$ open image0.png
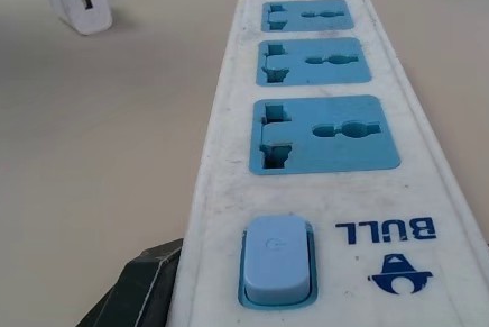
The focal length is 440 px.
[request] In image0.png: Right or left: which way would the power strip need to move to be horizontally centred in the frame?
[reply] left
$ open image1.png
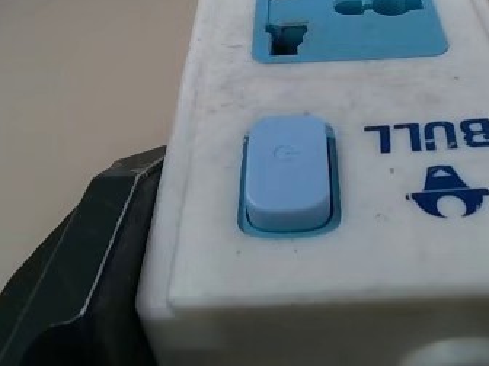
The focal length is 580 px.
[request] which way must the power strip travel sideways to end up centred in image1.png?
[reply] left
